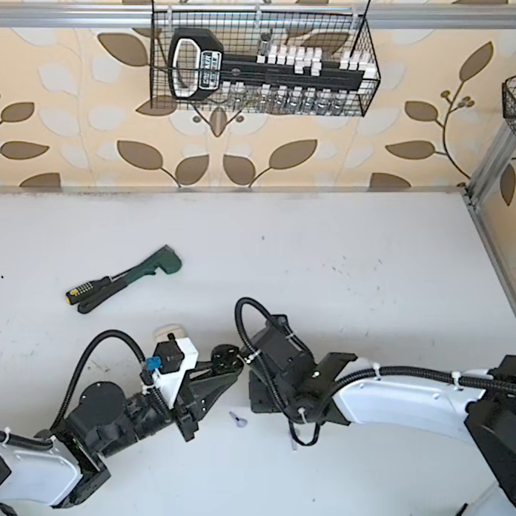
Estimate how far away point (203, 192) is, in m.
1.254
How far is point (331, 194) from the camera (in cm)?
122.9
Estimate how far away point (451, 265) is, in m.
1.097
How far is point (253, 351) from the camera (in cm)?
71.2
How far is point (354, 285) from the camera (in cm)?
106.4
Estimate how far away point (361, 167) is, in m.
1.212
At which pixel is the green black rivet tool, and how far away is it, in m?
(165, 260), 1.087 m
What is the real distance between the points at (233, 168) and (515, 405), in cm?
80.5
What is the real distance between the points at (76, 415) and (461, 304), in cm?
77.4
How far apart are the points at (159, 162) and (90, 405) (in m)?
0.680
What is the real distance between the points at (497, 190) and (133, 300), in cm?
83.6
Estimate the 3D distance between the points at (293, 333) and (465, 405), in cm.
33.9
